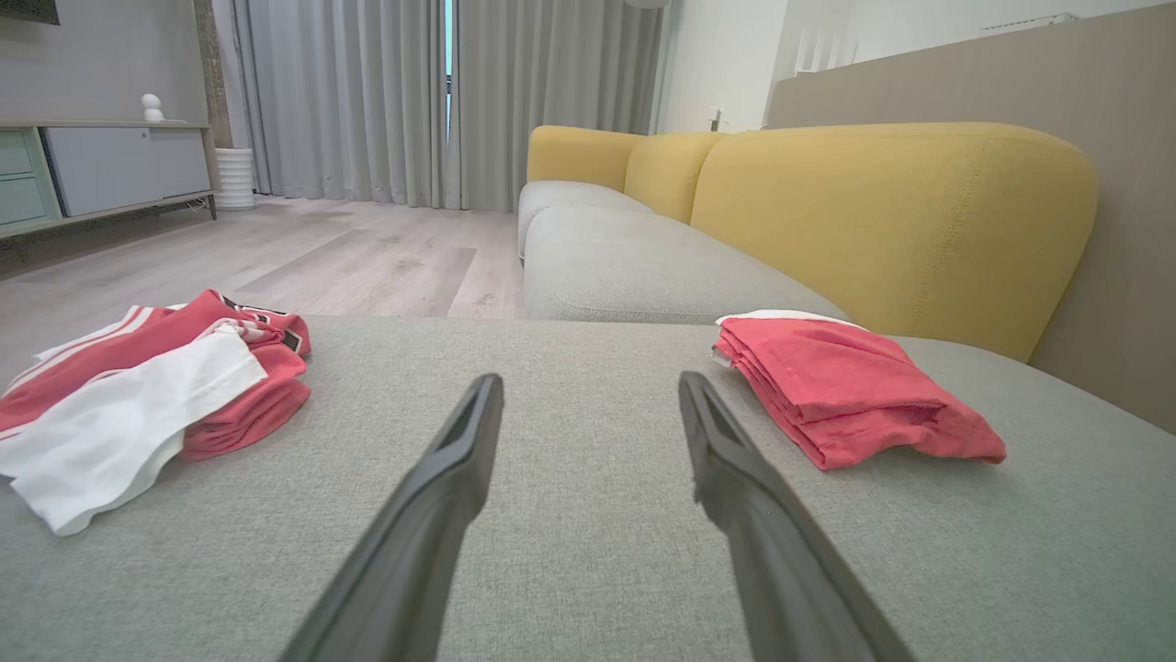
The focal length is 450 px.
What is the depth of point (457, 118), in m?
3.410
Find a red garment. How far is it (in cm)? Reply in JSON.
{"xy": [263, 407], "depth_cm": 26.4}
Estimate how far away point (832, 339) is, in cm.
34.3
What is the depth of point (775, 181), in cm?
117.2
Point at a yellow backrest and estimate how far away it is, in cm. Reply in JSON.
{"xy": [924, 219], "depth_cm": 71.9}
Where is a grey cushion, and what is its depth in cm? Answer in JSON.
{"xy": [622, 265], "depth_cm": 83.5}
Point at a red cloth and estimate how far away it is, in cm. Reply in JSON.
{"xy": [855, 403], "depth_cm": 28.8}
